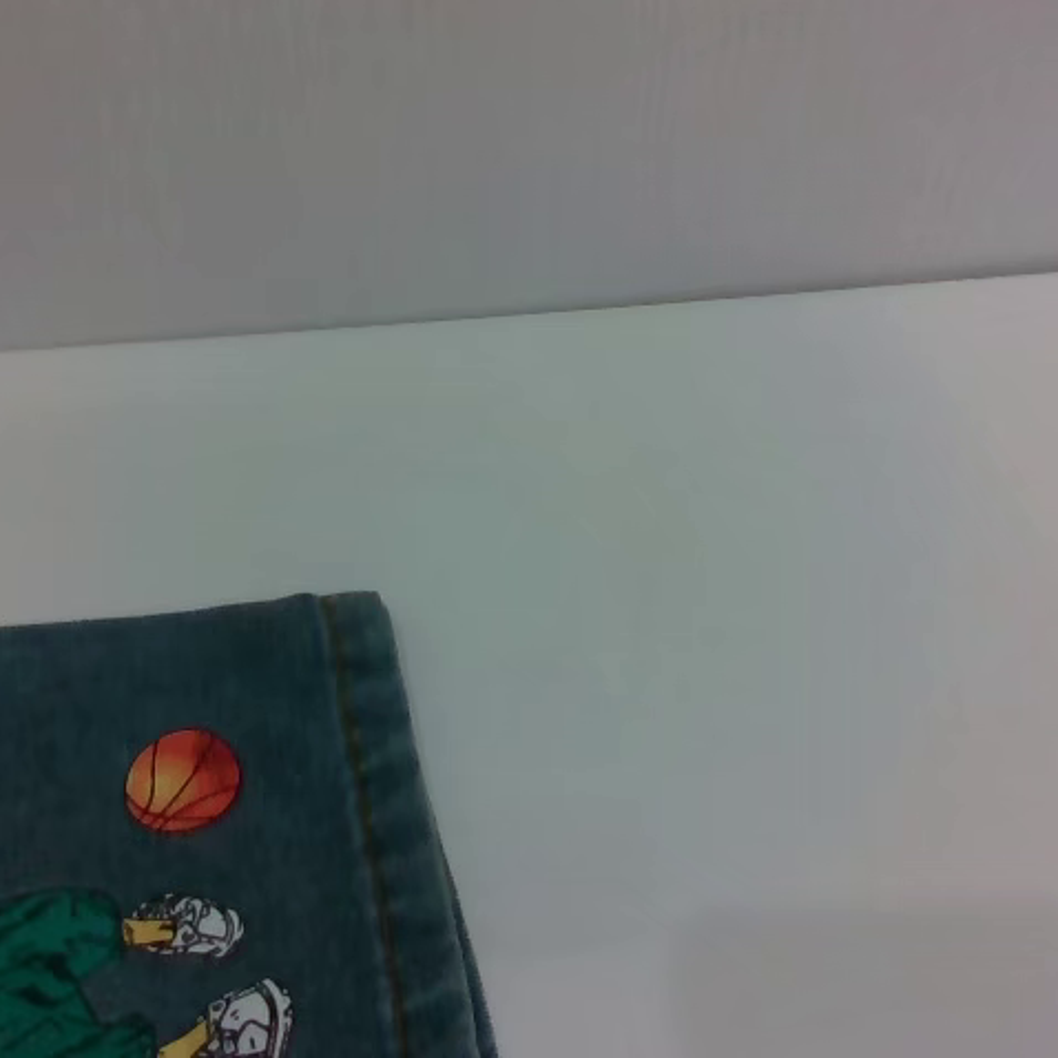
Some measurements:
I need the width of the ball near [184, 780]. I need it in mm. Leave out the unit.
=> 28
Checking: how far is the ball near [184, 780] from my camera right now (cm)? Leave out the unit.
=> 32.7
